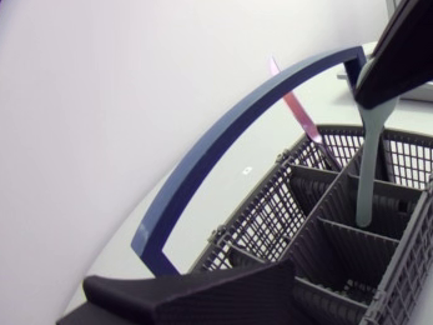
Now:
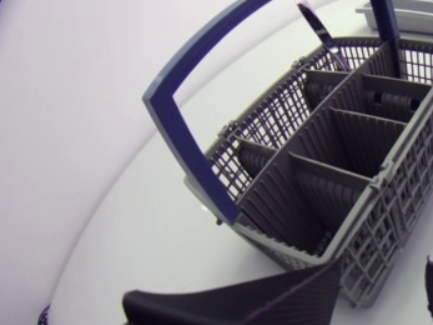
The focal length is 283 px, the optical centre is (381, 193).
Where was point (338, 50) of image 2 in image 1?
[322, 139]
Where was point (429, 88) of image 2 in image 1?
[418, 194]
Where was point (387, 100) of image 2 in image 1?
[374, 201]
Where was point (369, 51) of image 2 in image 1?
[354, 141]
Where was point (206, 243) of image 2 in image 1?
out of view
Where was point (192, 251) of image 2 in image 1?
out of view
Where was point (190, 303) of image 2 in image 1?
on the gripper
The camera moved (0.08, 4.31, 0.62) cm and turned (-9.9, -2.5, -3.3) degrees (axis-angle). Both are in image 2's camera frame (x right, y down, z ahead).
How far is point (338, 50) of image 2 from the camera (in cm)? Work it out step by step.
Match in image 1: (322, 139)
Lens distortion: too large to triangulate
Depth by eye ≈ 27.7 cm
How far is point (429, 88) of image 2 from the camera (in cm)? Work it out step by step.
Match in image 1: (418, 194)
Lens distortion: too large to triangulate
Depth by eye ≈ 20.8 cm
